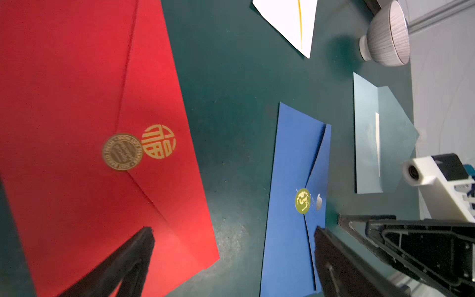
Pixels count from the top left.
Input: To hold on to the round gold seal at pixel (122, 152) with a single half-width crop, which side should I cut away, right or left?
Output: right
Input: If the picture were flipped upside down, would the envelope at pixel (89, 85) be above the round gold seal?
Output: no
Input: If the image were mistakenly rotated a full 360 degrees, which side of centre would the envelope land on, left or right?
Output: left
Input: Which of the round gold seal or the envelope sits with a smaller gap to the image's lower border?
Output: the round gold seal
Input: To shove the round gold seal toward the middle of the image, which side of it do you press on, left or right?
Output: left
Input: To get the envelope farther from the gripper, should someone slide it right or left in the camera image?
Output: left
